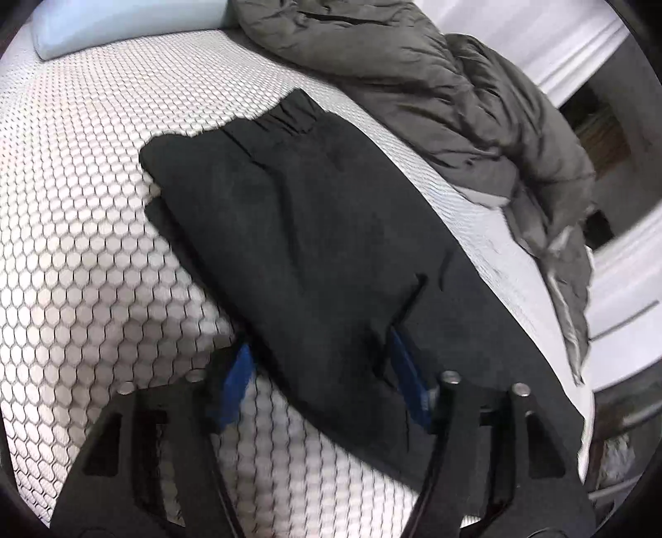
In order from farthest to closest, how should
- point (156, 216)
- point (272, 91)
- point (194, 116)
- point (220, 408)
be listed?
point (272, 91)
point (194, 116)
point (156, 216)
point (220, 408)

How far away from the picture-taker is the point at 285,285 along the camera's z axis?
0.139m

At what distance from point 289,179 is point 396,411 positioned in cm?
16.9

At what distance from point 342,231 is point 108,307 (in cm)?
15.2

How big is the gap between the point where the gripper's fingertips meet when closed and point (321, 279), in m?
0.036

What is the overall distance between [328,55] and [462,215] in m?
0.333

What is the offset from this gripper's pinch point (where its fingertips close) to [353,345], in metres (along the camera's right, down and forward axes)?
(0.017, 0.013, 0.015)

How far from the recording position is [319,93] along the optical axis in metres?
0.313

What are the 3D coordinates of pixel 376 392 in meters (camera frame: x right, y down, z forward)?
(0.031, 0.076, 0.137)

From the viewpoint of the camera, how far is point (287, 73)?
0.301 meters

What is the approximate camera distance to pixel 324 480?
0.331 ft

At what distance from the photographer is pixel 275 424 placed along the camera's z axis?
0.106 meters

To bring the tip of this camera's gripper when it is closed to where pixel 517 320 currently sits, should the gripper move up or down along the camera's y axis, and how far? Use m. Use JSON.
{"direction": "down", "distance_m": 0.059}

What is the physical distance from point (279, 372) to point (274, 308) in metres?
0.033

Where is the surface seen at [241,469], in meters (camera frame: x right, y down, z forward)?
(-0.039, 0.094, 0.086)

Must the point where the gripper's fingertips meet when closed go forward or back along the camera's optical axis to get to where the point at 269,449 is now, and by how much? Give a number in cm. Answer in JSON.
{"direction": "back", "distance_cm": 3.3}

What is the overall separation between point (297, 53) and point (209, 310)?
0.377m

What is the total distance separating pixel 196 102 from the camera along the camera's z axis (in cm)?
18.1

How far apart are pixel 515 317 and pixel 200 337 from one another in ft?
1.450

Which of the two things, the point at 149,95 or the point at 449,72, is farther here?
the point at 449,72

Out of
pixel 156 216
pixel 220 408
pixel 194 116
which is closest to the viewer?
pixel 220 408

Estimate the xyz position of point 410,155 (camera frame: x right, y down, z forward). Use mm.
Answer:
(134, -171, 360)

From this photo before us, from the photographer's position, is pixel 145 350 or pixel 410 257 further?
pixel 410 257

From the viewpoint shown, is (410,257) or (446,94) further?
(446,94)

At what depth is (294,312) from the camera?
0.135m

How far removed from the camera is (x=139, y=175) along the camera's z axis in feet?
0.399

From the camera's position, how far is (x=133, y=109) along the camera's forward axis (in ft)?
0.462
